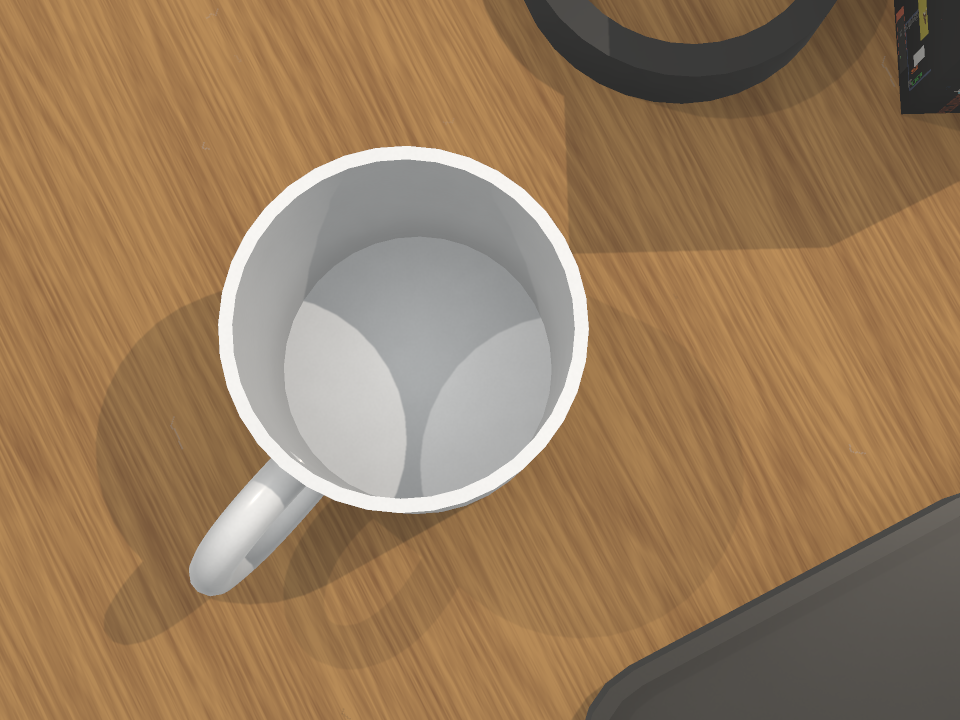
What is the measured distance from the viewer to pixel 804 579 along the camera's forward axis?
14.20 inches

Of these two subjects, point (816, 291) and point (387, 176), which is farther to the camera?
point (816, 291)

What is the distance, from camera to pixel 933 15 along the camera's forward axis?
1.175ft

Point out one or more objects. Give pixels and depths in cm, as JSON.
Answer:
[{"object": "mug", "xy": [392, 345], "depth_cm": 37.4}]

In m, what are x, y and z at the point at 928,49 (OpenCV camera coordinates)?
(0.119, -0.083, 0.363)

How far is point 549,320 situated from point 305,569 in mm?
95

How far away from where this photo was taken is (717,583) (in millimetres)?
372

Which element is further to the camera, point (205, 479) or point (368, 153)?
point (205, 479)

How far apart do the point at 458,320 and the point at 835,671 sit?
0.456 feet

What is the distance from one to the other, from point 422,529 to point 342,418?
0.123ft

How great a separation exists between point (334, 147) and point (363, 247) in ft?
0.104

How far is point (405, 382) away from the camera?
0.373 meters

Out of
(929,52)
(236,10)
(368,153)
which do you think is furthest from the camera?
(236,10)

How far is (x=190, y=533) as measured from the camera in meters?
0.372

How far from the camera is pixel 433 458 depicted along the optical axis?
37.1cm

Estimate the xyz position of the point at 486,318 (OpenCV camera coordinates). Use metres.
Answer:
(0.002, -0.011, 0.375)

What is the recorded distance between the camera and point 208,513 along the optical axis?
373mm

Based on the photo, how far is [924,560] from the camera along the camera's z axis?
37.0cm
